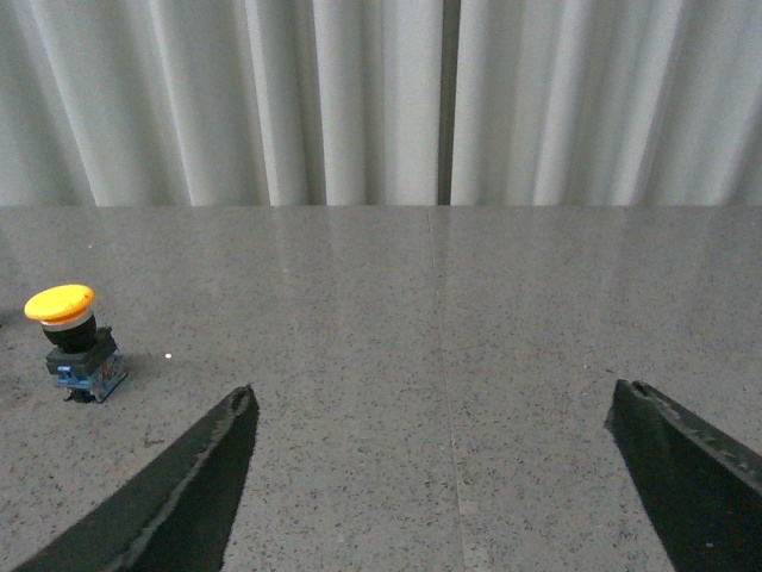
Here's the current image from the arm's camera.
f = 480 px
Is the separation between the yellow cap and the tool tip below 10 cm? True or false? False.
